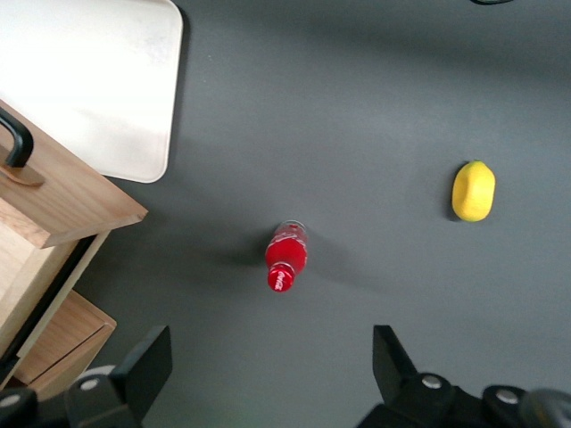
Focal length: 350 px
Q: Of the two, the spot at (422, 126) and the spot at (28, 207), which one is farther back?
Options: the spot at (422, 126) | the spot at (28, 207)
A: the spot at (422, 126)
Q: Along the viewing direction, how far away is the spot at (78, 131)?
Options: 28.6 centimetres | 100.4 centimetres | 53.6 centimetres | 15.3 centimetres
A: 53.6 centimetres
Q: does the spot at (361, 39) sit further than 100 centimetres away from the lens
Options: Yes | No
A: No
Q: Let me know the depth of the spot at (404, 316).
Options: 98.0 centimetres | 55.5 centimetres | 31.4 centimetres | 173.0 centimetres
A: 55.5 centimetres
